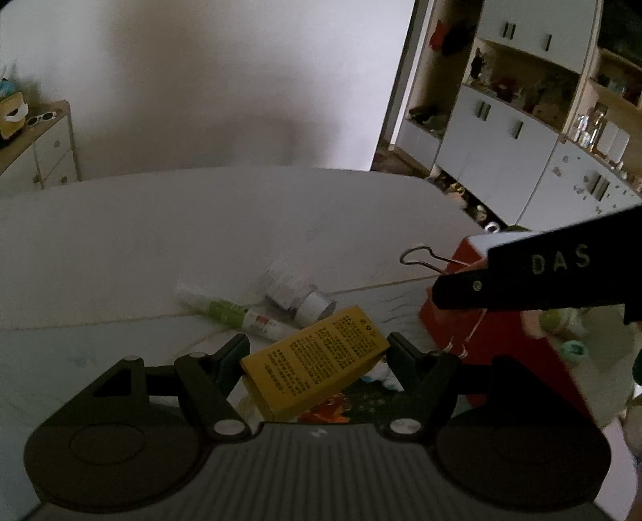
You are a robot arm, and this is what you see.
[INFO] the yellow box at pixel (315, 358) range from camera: 5 inches
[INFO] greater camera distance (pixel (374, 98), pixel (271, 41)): pixel (374, 98)
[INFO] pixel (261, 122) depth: 41 inches
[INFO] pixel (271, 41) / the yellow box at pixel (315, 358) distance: 43 inches
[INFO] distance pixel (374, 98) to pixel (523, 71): 68 inches
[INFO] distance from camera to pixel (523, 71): 62 inches
